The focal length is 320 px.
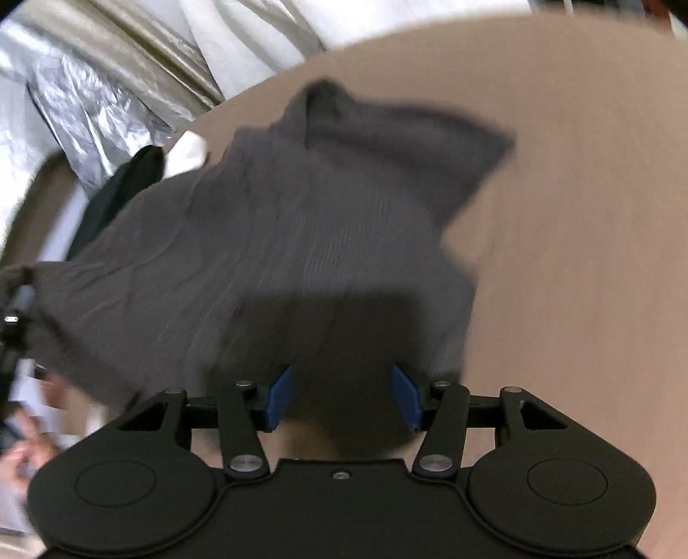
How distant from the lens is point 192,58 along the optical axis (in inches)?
32.09

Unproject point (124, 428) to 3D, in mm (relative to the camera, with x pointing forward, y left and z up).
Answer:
(63, 55, -34)

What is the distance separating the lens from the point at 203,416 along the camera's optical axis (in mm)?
86

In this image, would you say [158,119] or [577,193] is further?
[158,119]

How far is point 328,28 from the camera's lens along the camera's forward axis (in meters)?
0.505

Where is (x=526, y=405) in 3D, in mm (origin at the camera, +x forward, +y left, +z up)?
(77, -54, -32)

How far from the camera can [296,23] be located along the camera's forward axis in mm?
539

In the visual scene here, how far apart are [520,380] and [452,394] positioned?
0.237 ft

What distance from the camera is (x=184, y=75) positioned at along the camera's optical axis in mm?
838

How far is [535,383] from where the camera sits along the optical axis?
0.128 metres

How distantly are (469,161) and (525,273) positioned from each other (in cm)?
8.5

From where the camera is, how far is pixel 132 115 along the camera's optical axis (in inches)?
30.85

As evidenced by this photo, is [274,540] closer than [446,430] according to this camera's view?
Yes

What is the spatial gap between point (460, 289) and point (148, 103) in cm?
117.9

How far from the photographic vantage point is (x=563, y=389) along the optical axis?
0.119 meters

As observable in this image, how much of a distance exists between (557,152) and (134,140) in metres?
1.169

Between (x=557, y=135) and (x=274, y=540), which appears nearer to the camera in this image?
(x=274, y=540)

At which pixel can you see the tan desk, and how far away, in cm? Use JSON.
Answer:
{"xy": [581, 215], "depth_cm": 13.9}

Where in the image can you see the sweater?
(274, 241)
